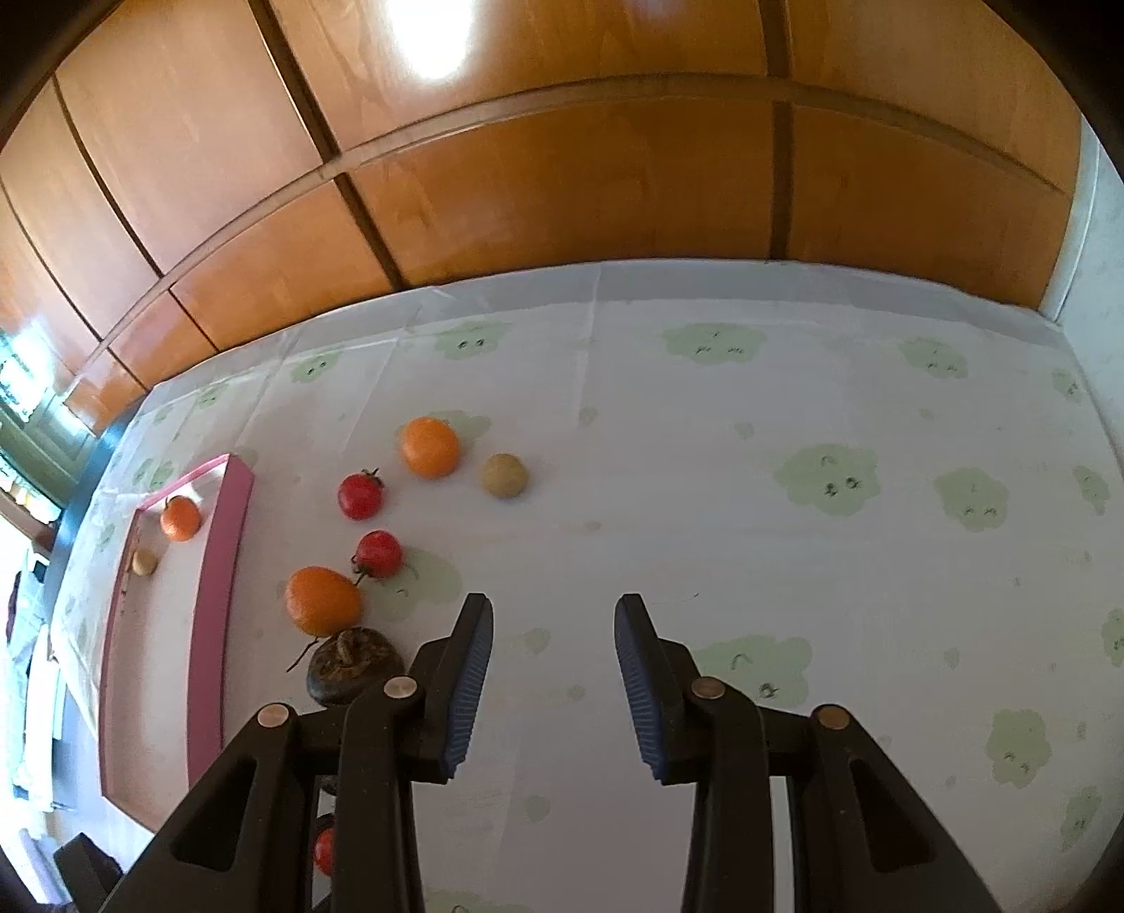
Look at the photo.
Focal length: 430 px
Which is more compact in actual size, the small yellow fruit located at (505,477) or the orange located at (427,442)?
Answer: the small yellow fruit
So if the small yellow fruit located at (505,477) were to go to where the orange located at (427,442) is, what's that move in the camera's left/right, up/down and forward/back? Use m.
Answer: 0.046 m to the left, then 0.020 m up, then 0.010 m forward
